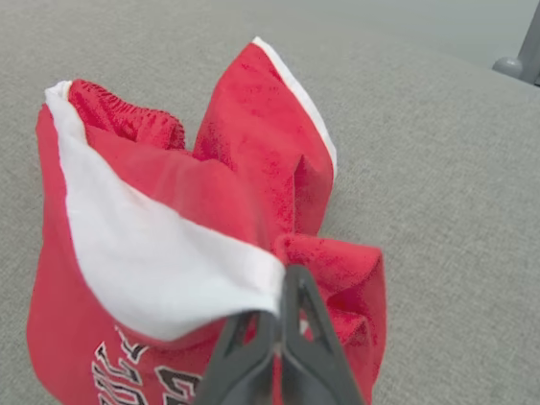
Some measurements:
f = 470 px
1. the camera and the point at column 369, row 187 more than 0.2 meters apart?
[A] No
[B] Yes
B
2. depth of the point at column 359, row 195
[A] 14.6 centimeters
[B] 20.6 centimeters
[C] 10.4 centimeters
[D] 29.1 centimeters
D
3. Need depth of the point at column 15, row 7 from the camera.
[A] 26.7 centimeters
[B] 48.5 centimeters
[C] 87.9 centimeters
B
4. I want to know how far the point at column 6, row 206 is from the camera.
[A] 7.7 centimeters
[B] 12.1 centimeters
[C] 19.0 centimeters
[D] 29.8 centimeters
D
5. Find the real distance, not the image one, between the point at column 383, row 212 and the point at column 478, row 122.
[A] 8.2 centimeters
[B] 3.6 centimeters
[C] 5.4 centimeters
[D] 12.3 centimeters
D
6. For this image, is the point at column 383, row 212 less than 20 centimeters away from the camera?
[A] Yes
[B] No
B
